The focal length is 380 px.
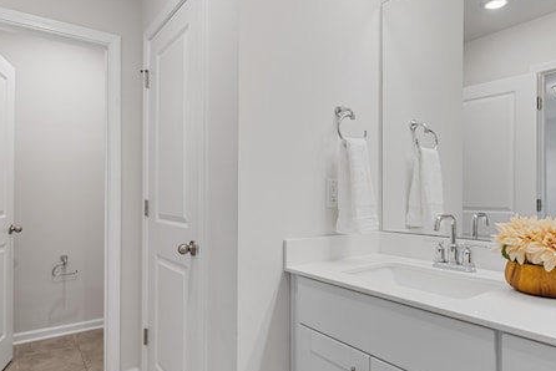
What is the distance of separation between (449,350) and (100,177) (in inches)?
121

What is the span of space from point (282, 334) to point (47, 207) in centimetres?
248

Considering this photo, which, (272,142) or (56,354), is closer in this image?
(272,142)

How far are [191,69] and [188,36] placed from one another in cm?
16

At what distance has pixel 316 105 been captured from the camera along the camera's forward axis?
1.53m

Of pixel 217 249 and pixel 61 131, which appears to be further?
pixel 61 131

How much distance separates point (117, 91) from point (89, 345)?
1.91 metres

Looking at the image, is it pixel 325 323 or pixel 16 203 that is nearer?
pixel 325 323

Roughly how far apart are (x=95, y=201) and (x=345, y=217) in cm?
251

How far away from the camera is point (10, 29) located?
80.0 inches

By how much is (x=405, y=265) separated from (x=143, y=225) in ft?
4.96

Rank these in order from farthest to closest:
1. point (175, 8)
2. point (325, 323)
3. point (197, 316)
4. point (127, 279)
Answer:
point (127, 279) → point (175, 8) → point (197, 316) → point (325, 323)

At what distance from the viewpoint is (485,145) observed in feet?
4.69

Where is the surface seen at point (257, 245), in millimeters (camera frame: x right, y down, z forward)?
(-74, 217, 1362)

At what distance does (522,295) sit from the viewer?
1.05m

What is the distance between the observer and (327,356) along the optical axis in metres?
1.25

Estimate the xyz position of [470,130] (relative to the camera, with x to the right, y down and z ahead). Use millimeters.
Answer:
(732, -209, 1478)

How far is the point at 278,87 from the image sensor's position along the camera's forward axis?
144 cm

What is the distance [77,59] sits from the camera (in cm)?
317

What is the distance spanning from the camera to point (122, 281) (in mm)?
2272

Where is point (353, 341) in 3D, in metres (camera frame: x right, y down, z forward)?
(0.23, 0.48, 1.16)

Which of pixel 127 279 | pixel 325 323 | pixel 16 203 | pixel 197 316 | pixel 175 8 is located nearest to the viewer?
pixel 325 323

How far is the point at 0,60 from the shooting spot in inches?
93.1
